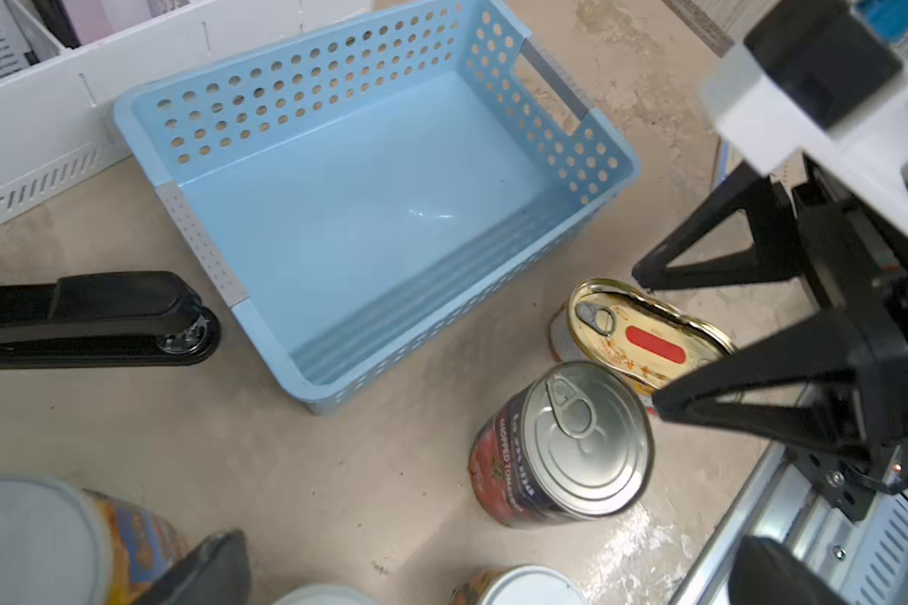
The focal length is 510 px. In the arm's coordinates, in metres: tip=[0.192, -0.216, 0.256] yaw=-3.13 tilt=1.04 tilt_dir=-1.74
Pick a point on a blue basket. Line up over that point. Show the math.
Blue basket: at (363, 170)
Going straight down, the gripper lands at: (378, 587)
Gap right in the picture ≈ -0.044 m
Gap up in the picture ≈ 0.270 m
Picture right, in the arm's axes = (cos(yaw), sin(yaw)) = (cos(-3.13), sin(-3.13)) = (-1.000, -0.012)
Picture up, in the arm's axes = (-sin(yaw), cos(yaw)) = (0.012, -1.000)
Move = gap right · picture right + gap up · picture up = -0.044 · (-1.000, -0.012) + 0.270 · (0.012, -1.000) = (0.047, -0.269) m
Goal = tip + move = (0.192, -0.216) + (0.047, -0.269) = (0.239, -0.485) m
Length of the move = √(0.047² + (-0.269)²) = 0.273 m
Lined up before the move (within 0.02 m)? 0.273 ≥ 0.02, so no
